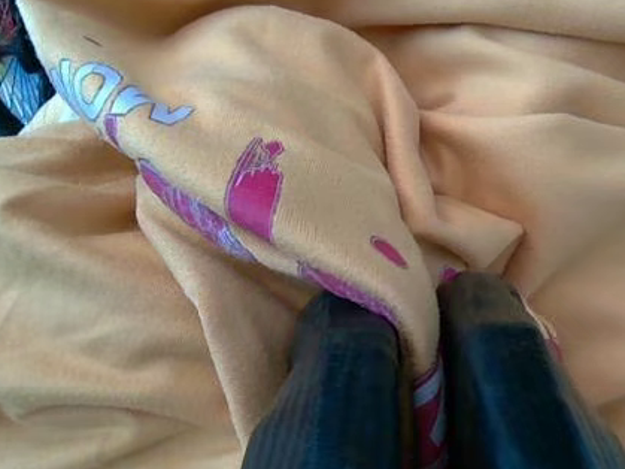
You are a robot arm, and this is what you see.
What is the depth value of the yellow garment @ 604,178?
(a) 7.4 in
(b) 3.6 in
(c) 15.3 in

(b)

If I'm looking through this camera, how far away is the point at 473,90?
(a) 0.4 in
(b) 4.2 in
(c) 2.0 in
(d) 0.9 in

(b)

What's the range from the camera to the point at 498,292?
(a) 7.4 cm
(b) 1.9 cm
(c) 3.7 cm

(a)

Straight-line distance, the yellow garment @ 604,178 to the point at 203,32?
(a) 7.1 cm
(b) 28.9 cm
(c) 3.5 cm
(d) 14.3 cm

(a)

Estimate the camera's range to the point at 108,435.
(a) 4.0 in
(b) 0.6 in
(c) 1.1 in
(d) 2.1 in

(a)

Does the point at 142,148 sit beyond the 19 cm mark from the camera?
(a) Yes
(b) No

(b)

